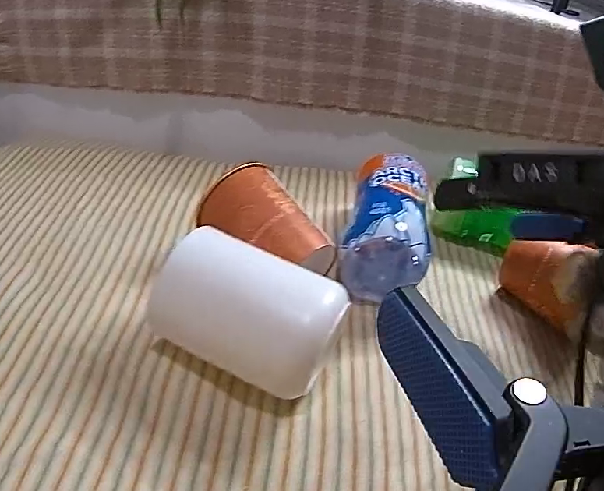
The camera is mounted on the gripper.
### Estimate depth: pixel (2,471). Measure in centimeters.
19.0

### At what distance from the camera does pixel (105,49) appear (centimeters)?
40.3

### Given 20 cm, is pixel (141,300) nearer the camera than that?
No

